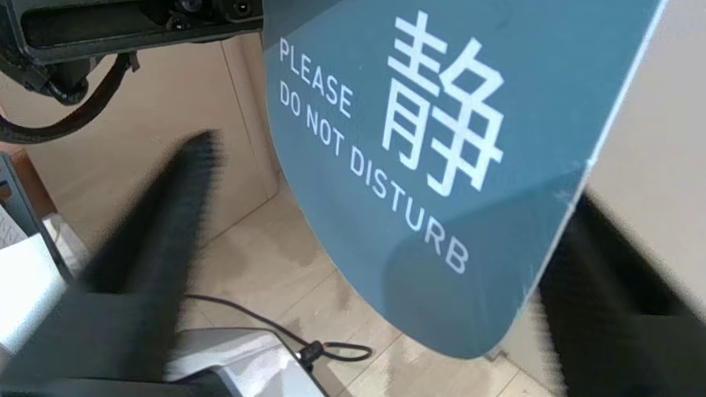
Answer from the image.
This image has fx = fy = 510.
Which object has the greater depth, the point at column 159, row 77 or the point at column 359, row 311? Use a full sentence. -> Given the point at column 159, row 77 and the point at column 359, row 311, the farther one from the lens is the point at column 359, row 311.
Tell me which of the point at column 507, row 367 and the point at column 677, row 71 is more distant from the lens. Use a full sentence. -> Ranking the point at column 507, row 367 and the point at column 677, row 71 by depth, the farther comes out as the point at column 507, row 367.
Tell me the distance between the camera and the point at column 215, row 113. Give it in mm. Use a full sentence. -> The camera depth at the point at column 215, row 113 is 990 mm.
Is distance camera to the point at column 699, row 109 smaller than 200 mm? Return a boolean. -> false
